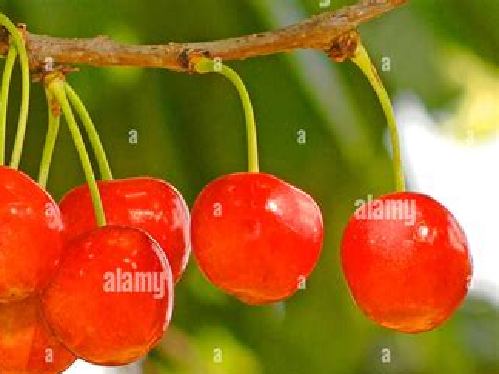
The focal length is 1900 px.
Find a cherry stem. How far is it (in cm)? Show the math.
Position in the image: (387, 110)
Endpoints: (361, 43), (404, 190)
Size in the image = sqrt((404 - 361)^2 + (190 - 43)^2) = 153 px
Physical size ≈ 2.4 cm
Distance = focal length * physical size / size in the image = 1900 * 2.4 / 153 = 29.8 cm
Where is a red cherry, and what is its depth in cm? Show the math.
Position in the image: (405, 262)
Endpoints: (382, 197), (430, 330)
Size in the image = sqrt((430 - 382)^2 + (330 - 197)^2) = 141 px
Physical size ≈ 2.2 cm
Distance = focal length * physical size / size in the image = 1900 * 2.2 / 141 = 29.6 cm
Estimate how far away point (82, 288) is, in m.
0.283
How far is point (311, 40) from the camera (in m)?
0.289
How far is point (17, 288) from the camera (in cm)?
28.3
